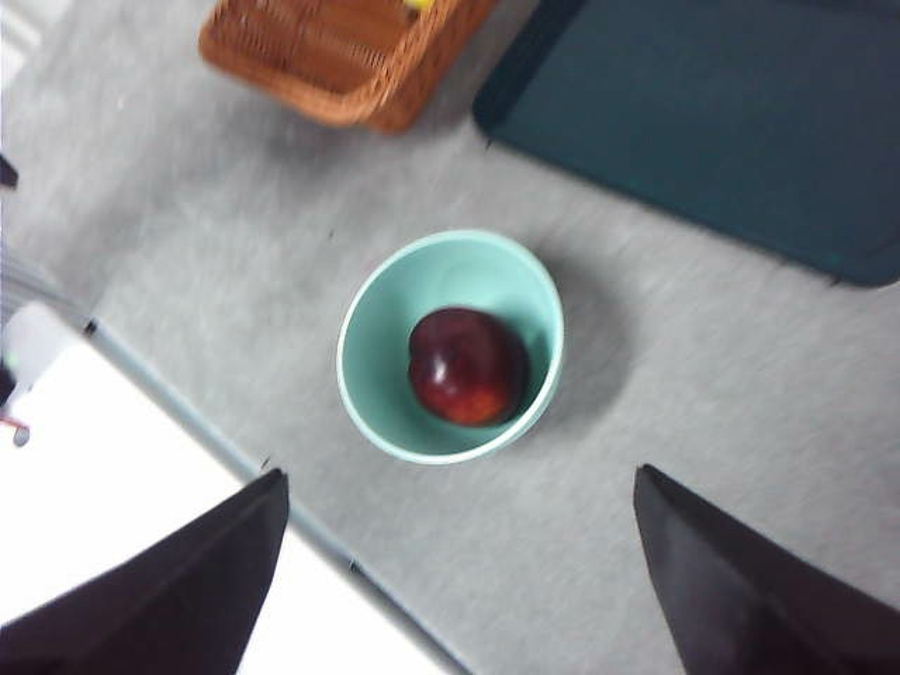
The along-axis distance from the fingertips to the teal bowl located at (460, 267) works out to 0.228 m.
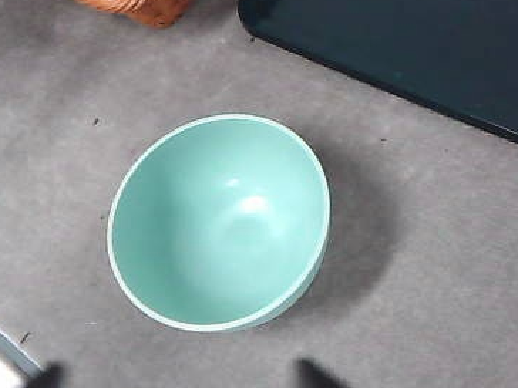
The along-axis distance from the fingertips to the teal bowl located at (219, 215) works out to 0.248 m.
